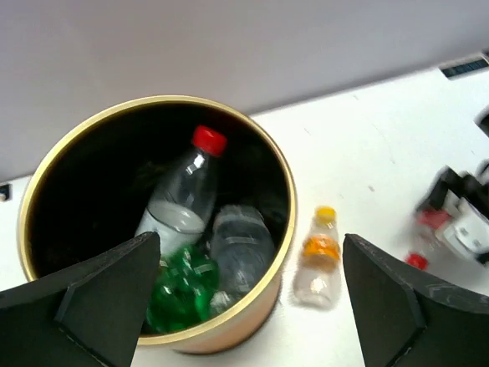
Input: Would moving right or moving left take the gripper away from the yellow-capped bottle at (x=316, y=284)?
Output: left
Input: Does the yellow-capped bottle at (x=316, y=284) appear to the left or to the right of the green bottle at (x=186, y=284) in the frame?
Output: right
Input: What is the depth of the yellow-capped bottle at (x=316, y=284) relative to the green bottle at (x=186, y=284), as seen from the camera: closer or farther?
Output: farther
